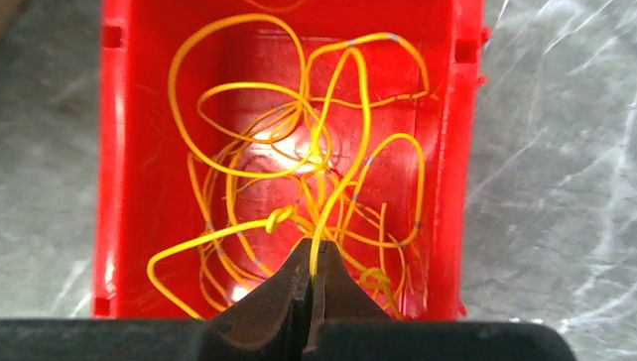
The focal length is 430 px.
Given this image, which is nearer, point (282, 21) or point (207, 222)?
point (282, 21)

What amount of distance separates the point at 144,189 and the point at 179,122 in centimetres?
3.2

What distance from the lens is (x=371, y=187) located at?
0.670ft

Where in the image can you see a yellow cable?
[348,138]

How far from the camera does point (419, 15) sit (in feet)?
0.530

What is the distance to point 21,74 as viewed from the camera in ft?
0.759

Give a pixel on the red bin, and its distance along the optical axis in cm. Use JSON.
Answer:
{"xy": [110, 158], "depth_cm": 14.4}

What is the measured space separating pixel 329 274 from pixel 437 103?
71 millimetres

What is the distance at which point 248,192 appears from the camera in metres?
0.210

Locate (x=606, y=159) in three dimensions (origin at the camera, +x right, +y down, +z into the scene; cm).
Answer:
(13.6, -1.0, 19.7)

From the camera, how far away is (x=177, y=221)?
0.581 ft

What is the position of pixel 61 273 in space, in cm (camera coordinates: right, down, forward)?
(-13.8, 5.0, 23.2)

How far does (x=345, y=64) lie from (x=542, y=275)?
13.8 cm

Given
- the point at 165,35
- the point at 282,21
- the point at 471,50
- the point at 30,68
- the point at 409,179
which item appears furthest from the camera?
the point at 30,68

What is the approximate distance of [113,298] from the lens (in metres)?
0.144

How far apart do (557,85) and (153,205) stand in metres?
0.185

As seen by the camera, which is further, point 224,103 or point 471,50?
point 224,103

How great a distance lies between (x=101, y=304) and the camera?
0.145m

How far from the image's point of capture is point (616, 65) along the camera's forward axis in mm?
196
